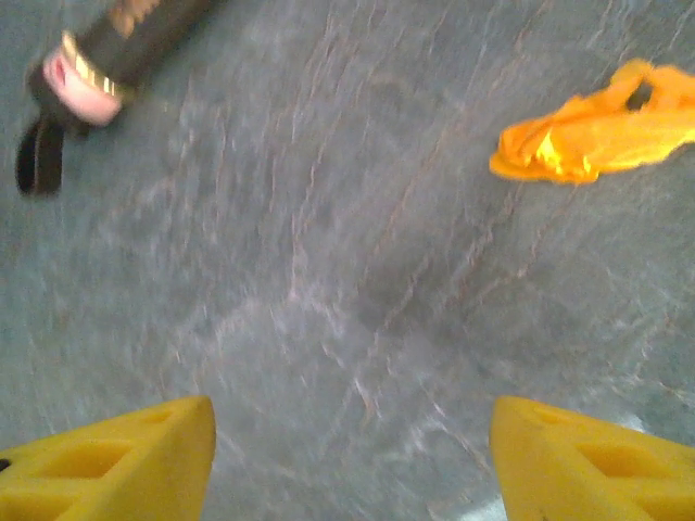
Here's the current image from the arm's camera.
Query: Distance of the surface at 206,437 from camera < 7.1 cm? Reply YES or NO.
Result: NO
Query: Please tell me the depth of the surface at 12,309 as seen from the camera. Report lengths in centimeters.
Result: 21.6 cm
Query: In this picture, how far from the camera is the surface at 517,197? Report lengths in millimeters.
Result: 145 mm
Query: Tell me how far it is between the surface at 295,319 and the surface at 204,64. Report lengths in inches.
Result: 4.3 in
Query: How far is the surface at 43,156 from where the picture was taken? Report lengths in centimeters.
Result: 17.5 cm
